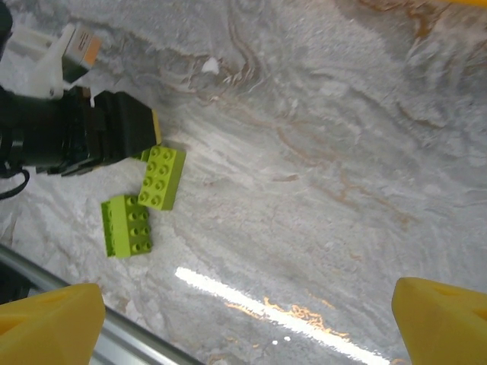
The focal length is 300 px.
Width-wise, the lime green plastic brick @ column 166, row 161 comes in at 35 mm.
Looking through the camera, the lime green lego @ column 125, row 218 is about 301 mm away.
The true length of the lime green plastic brick @ column 166, row 161, not its pixel size, is 62 mm.
